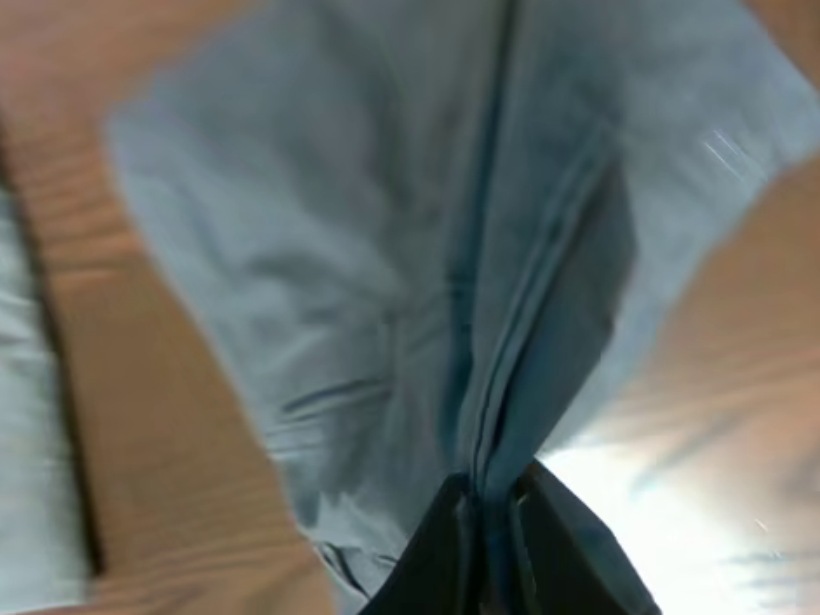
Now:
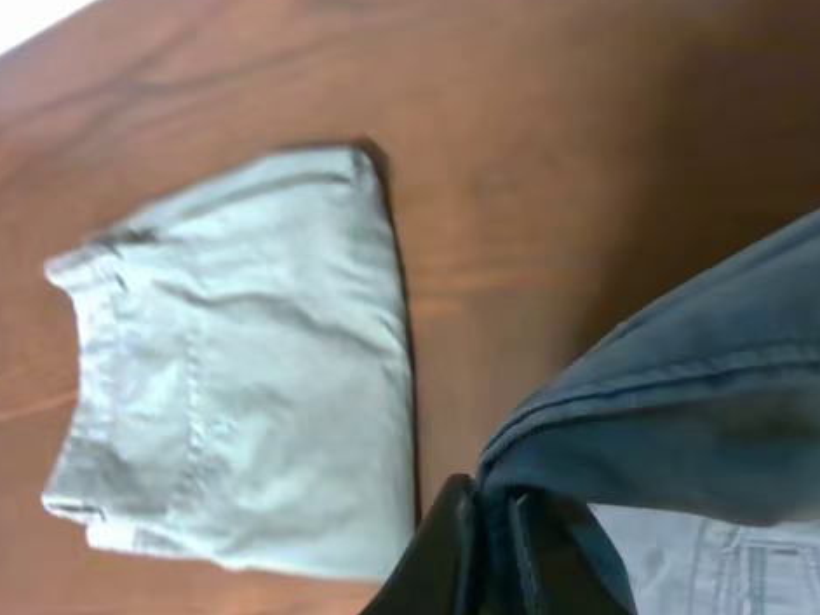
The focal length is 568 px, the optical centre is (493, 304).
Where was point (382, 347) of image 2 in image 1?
[5, 335]
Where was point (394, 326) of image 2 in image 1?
[21, 307]
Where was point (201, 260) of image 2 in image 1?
out of view
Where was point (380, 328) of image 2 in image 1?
[0, 312]
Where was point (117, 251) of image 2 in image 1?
out of view
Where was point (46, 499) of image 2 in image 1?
out of view
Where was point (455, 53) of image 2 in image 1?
out of view
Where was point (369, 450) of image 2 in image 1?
[5, 459]
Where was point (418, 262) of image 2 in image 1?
[50, 229]
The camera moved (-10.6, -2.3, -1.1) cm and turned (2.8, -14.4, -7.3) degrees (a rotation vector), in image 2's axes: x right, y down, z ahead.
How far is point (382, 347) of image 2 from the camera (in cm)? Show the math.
Match in image 1: (5, 335)
Lens distortion: small
Corrected for the turn = (5, 335) rotated by (-2.8, 14.4, 7.3) degrees = (210, 311)
Parallax in x = 210 - 382 = -172 px
Pixels from centre = 210 - 493 = -283 px
Depth = (focal length * move right - pixels from centre * move ahead) / parallax = (568 * (-10.6) - (-283) * (-1.1)) / (-172) = (-6020.8 - 311.3) / (-172) = -6332.1 / (-172) = 36.8 cm
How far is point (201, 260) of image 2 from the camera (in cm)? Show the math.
Match in image 1: out of view, so can't triangulate
Depth ~ 40.4 cm
